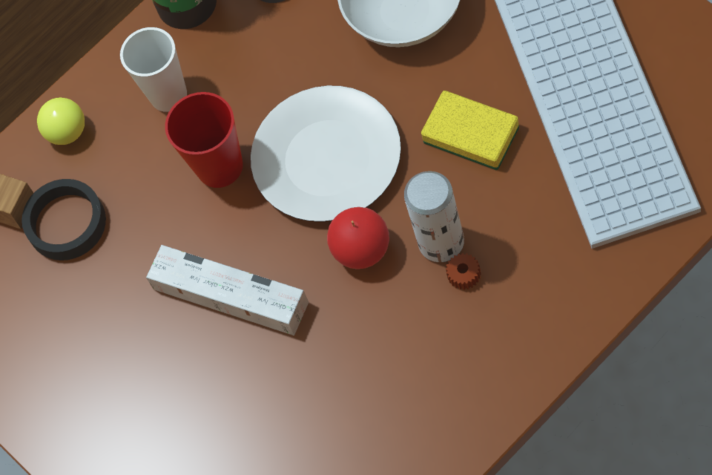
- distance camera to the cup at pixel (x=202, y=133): 237 centimetres.
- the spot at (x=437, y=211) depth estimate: 217 centimetres.
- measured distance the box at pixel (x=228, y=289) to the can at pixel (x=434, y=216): 26 centimetres.
